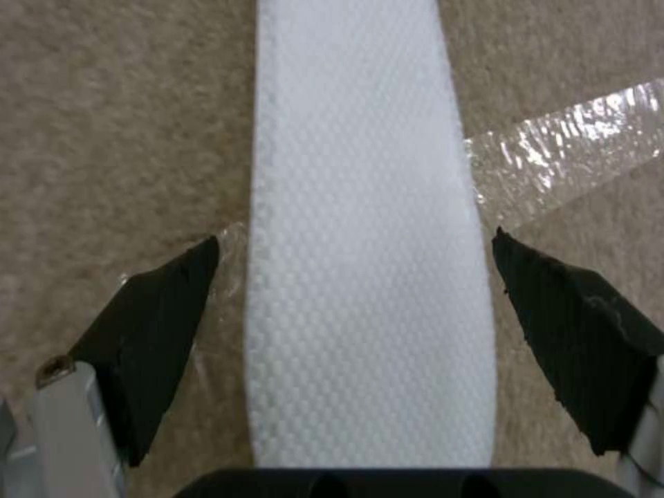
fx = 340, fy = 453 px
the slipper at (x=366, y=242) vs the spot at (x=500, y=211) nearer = The slipper at (x=366, y=242)
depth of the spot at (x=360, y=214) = 0.117m
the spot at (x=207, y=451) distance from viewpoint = 0.110m
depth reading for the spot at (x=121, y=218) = 0.101m
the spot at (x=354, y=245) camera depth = 0.115m
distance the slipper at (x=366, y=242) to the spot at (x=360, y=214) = 0.008m
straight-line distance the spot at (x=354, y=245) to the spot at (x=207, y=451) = 0.070m
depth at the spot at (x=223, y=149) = 0.114m
